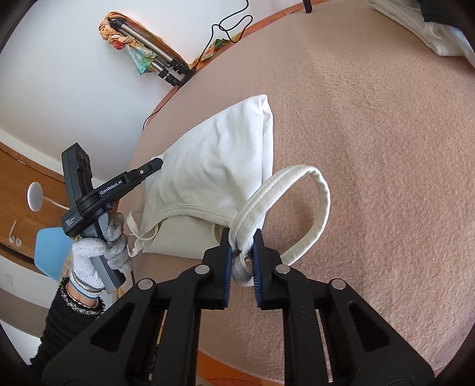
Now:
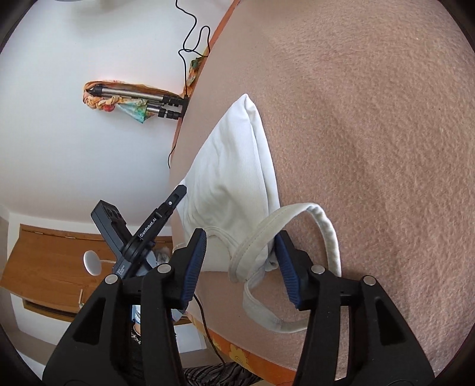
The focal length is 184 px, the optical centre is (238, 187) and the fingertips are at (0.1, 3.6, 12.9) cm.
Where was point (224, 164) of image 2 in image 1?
[229, 148]
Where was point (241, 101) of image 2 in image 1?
[259, 99]
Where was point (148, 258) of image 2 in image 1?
[100, 219]
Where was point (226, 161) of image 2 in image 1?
[232, 146]
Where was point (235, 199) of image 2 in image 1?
[238, 184]
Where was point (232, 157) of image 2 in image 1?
[240, 144]
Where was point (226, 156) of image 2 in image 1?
[231, 141]
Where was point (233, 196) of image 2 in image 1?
[236, 180]
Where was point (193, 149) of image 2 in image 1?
[183, 122]
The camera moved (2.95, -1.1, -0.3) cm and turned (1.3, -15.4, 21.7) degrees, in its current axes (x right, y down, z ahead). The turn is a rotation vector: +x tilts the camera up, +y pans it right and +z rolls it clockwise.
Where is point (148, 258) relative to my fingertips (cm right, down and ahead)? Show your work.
Match in image 1: (100, 219)
Lens distortion: too large to triangulate
Depth ≈ 22.2 cm
Right of the camera ≈ -12.7 cm
Down from the camera ≈ 10.0 cm
From the fingertips = (right, down, depth) - fingertips = (-12.7, 10.0, 22.2) - (0.1, 3.6, 12.9) = (-12.8, 6.4, 9.3) cm
Is that point where the fingertips would close? no
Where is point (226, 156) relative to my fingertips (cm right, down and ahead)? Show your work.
Match in image 1: (231, 141)
Lens distortion: small
With the camera's turn undone = (231, 141) rotated by (-1.3, 15.4, -21.7) degrees = (264, 141)
Shift in x = 264 - 226 = 38 px
Pixels from centre = 264 - 238 = 26 px
Depth = (focal length × move right - pixels from centre × move ahead) / shift = (184 × 2.95 - 26 × (-0.3)) / 38 = (542.8 - (-7.8)) / 38 = 550.6 / 38 = 14.5 cm
Right of the camera = (x - centre x) × depth / focal length = (226 - 238) × 14.5 / 184 = -0.9 cm
Down from the camera = (y - centre y) × depth / focal length = (156 - 187) × 14.5 / 184 = -2.4 cm
From the fingertips = (right, down, depth) - fingertips = (-0.9, -2.4, 14.5) - (0.1, 3.6, 12.9) = (-1.0, -6.0, 1.6) cm
Is that point where the fingertips would close? no
